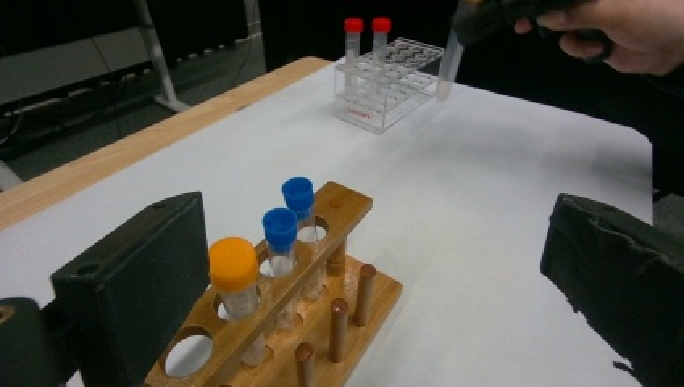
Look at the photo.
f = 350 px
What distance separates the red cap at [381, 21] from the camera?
The camera is separated from the red cap at [381, 21] by 41.5 cm.
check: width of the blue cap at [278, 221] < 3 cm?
yep
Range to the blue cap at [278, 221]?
In camera coordinates, the blue cap at [278, 221] has a depth of 16.6 cm.
